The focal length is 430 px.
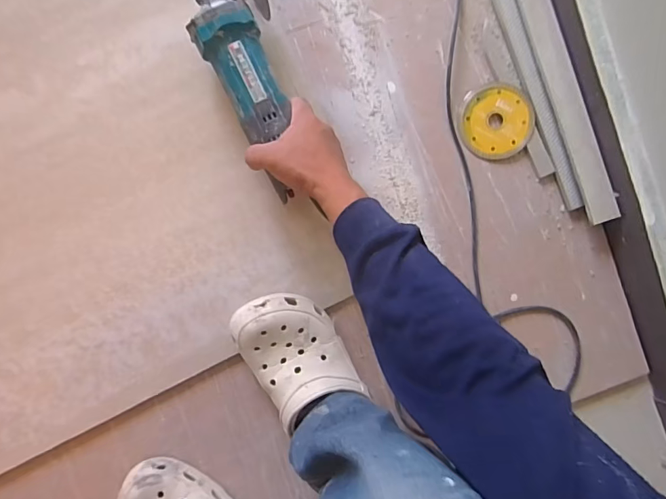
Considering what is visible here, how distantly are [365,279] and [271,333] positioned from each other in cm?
17.7

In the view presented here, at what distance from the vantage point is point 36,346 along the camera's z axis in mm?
528

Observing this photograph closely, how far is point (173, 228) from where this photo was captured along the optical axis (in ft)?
1.763

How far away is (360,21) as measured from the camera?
1.893 feet

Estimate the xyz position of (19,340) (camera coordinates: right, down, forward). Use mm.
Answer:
(-379, 109, 524)

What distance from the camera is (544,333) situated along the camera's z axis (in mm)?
614

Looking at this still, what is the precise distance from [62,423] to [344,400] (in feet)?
1.182

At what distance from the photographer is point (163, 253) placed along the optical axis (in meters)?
0.538

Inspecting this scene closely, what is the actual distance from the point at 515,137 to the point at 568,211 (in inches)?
4.99

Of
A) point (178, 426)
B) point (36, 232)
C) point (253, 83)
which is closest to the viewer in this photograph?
point (253, 83)

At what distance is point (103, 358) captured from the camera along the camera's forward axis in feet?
1.786

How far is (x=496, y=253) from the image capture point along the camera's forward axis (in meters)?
0.602

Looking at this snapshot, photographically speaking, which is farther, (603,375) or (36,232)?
(603,375)

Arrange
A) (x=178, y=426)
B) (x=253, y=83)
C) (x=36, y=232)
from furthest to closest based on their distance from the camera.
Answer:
(x=178, y=426), (x=36, y=232), (x=253, y=83)

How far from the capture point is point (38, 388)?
53.8 cm

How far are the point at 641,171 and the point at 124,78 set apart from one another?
24.98 inches

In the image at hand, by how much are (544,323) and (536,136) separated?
256mm

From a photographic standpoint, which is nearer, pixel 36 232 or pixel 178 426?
pixel 36 232

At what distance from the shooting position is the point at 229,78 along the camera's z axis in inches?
18.25

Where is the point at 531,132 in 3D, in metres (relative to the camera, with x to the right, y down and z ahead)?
(0.270, -0.160, 0.591)

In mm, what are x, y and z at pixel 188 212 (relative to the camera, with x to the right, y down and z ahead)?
(-181, -47, 539)

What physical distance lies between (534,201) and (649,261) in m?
0.152
